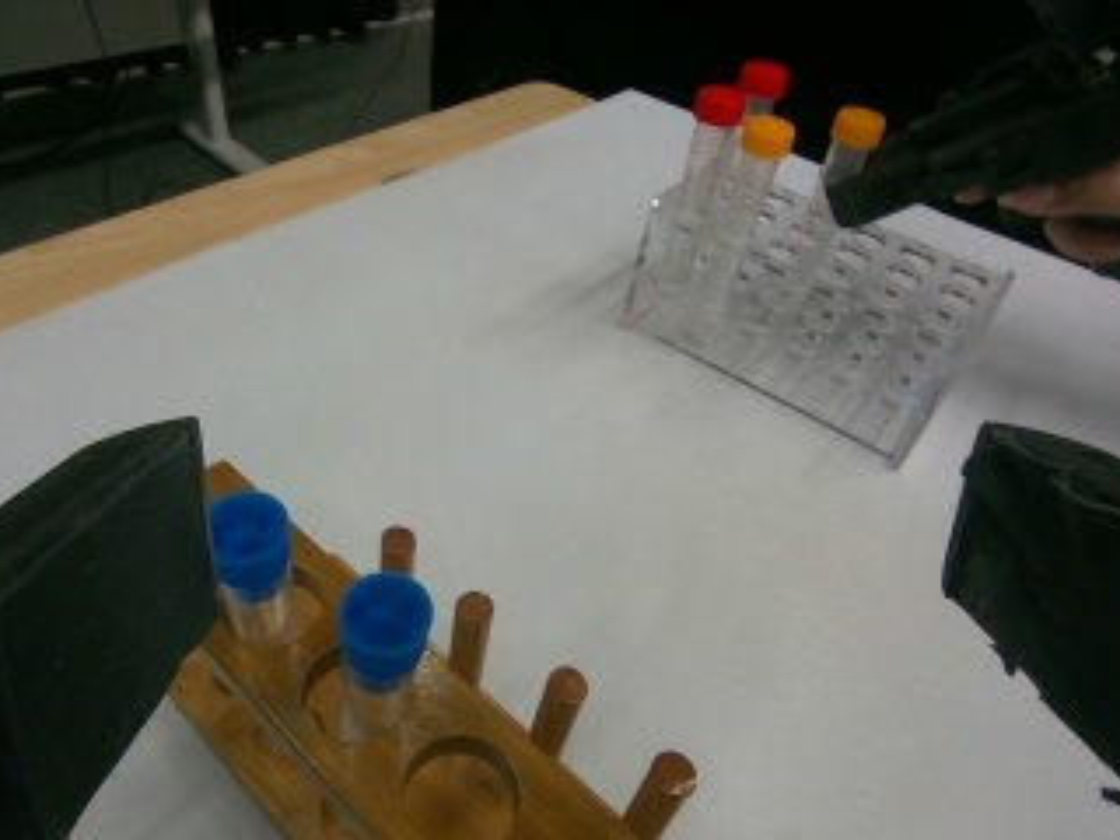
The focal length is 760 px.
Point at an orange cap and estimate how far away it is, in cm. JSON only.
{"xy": [768, 138], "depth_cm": 32.1}
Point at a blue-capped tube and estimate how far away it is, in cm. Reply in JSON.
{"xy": [246, 516], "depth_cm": 14.5}
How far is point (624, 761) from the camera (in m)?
0.24
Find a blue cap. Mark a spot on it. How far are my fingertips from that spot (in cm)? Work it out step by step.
Where the fingertips would meet: at (571, 471), depth ≈ 11.4 cm
Blue cap: at (386, 610), depth ≈ 13.5 cm
Forward = object depth − fingertip depth = 13.5 − 11.4 = 2.1 cm
Right of the fingertips ≈ -3.1 cm
Down from the fingertips ≈ 2.6 cm
Straight-line distance = √(forward² + right² + down²) = √(2.1² + (-3.1)² + 2.6²) = 4.6 cm
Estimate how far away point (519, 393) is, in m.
0.36
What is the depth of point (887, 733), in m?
0.26
